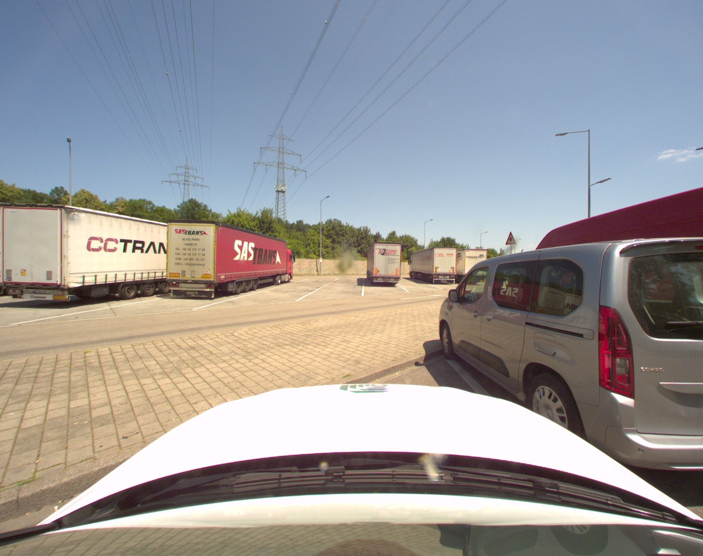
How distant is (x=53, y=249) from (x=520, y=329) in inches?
629

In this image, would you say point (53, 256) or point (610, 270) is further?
point (53, 256)

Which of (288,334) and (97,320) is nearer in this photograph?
(288,334)

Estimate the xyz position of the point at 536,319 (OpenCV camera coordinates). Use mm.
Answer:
(1664, 368, 2621)

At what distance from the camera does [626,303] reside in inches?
79.1

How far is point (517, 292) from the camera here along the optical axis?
9.84 feet

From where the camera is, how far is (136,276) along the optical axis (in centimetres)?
1535

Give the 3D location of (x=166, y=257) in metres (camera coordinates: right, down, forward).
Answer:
(-10.76, -1.17, 17.47)

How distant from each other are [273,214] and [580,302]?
49330 millimetres

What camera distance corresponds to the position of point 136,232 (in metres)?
15.2

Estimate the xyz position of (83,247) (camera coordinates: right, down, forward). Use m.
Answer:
(-11.02, -1.26, 12.43)

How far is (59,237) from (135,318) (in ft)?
16.1

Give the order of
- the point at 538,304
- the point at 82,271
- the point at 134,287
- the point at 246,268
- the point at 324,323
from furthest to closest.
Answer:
the point at 246,268 → the point at 134,287 → the point at 82,271 → the point at 324,323 → the point at 538,304

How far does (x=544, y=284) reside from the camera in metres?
2.88

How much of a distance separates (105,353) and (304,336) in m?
3.42

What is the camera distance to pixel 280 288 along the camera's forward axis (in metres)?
22.9

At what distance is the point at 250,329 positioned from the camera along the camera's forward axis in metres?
7.13

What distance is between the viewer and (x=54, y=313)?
11108 mm

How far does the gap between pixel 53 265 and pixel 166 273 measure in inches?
229

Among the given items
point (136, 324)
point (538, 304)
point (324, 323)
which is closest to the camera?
point (538, 304)

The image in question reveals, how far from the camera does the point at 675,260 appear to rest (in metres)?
2.06

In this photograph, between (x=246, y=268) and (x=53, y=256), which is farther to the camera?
(x=246, y=268)

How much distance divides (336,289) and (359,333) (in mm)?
16108
